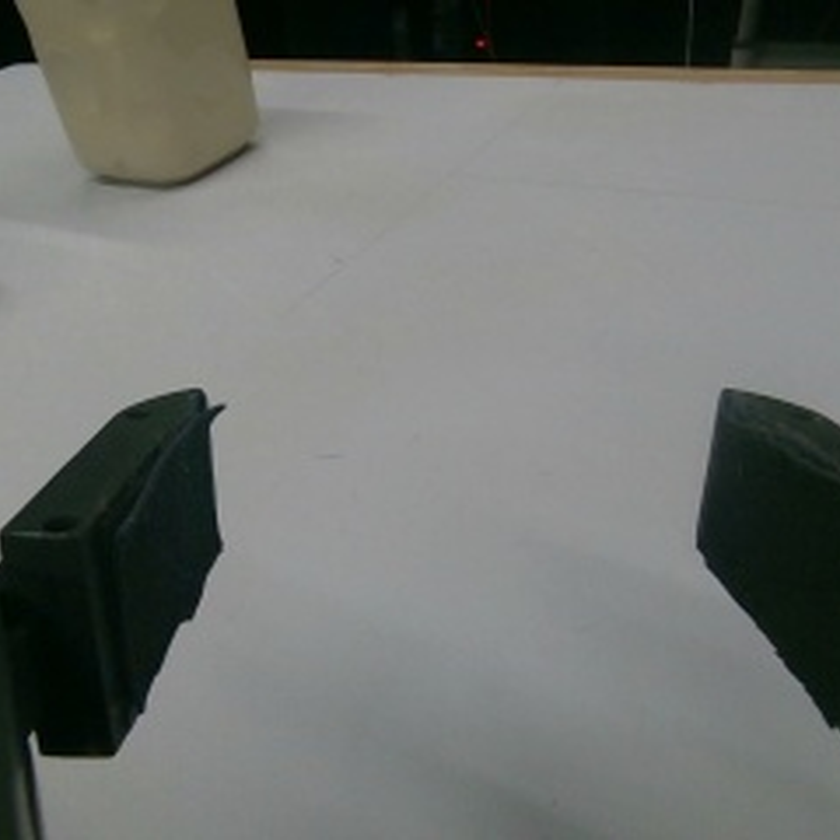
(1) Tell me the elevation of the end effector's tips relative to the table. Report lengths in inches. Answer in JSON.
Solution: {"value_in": 2.2}
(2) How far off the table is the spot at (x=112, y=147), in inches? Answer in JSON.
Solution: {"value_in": 0.9}
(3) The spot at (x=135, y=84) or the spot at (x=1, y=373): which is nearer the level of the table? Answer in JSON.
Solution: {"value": "spot at (x=1, y=373)"}
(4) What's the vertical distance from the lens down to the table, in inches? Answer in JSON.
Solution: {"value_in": 5.2}
